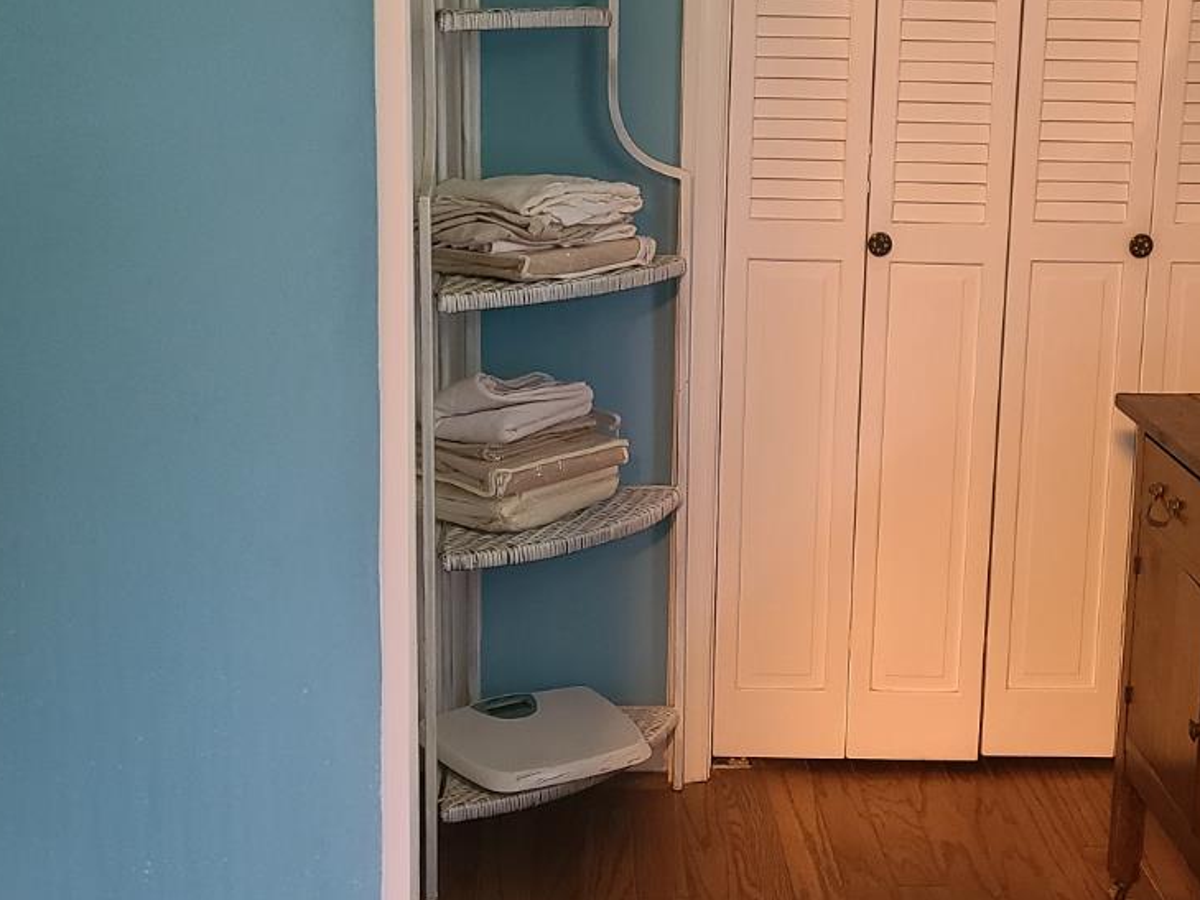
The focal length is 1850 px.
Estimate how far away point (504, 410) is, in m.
2.778
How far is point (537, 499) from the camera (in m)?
2.821
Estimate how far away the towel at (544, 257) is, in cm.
280.0
